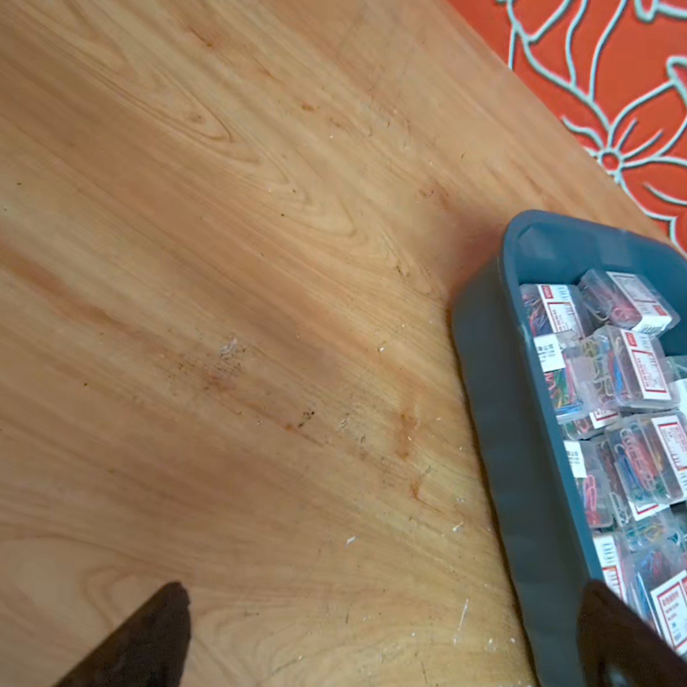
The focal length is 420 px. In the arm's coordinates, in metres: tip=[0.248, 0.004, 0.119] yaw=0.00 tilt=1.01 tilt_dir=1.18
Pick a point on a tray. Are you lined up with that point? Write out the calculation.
Tray: pixel (553, 246)
Where the gripper would land, going straight down: (257, 589)
Offset right in the picture ~ 0.166 m
Offset up in the picture ~ 0.196 m
Picture right, in the arm's axes = (cos(yaw), sin(yaw)) = (cos(0.00), sin(0.00)) = (1.000, 0.000)
Picture up, in the arm's axes = (-sin(yaw), cos(yaw)) = (0.000, 1.000)
Move = offset right * picture right + offset up * picture up = 0.166 * (1.000, 0.000) + 0.196 * (0.000, 1.000) = (0.166, 0.196) m
Target = tip + move = (0.248, 0.004) + (0.166, 0.196) = (0.414, 0.200) m
Length of the move = sqrt(0.166**2 + 0.196**2) = 0.257 m
Lined up (within 0.02 m)? 0.257 >= 0.02, so no
